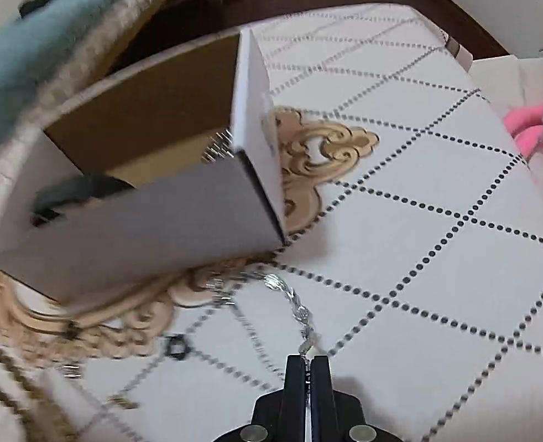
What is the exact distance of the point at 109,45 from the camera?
701mm

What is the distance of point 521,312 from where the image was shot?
0.395 feet

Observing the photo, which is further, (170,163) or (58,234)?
(170,163)

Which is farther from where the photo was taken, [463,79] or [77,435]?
[463,79]

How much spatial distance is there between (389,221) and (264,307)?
2.98 inches

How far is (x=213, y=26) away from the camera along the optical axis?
5.038 ft

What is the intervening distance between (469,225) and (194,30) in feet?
5.99

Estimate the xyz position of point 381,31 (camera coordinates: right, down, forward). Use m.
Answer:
(0.098, -0.186, 0.279)

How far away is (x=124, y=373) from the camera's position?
0.16 meters

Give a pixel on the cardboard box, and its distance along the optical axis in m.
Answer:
(143,223), 0.147 m

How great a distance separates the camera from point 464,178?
0.17 meters

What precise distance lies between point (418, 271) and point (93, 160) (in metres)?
0.25

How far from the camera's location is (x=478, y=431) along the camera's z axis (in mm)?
100

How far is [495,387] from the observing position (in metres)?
0.11

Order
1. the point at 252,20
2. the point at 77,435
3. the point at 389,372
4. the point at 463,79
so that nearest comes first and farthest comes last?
the point at 389,372 → the point at 77,435 → the point at 463,79 → the point at 252,20

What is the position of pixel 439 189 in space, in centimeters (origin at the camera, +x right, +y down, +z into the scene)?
(9.0, -2.0, 16.8)

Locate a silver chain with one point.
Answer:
[295,309]

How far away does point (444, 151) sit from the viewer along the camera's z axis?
0.596 feet

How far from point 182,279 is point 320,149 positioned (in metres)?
0.11
